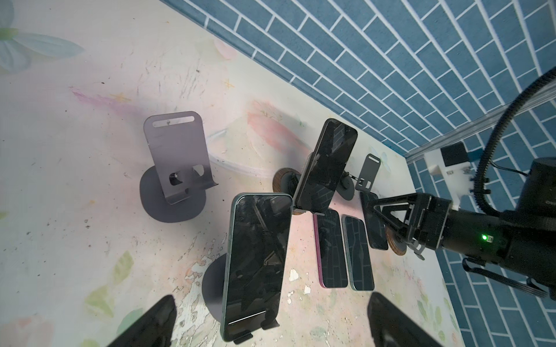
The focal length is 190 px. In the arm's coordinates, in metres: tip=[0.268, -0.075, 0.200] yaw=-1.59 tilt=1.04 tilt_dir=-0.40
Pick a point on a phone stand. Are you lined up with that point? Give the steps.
Phone stand: at (174, 182)
Going straight down, the gripper lands at: (182, 298)
Error right in the picture ≈ -0.041 m
Error up in the picture ≈ 0.109 m
Picture right, in the arm's axes = (cos(yaw), sin(yaw)) = (cos(-1.59), sin(-1.59)) = (-0.019, -1.000)
Picture up, in the arm's axes = (-sin(yaw), cos(yaw)) = (1.000, -0.019)
Move = error right × picture right + error up × picture up = -0.041 × (-0.019, -1.000) + 0.109 × (1.000, -0.019) = (0.110, 0.039) m
New position = tip + move = (0.268, -0.075) + (0.110, 0.039) = (0.378, -0.036) m
Distance to move = √(0.110² + 0.039²) = 0.117 m
Lined up (within 0.02 m)? 0.117 ≥ 0.02, so no
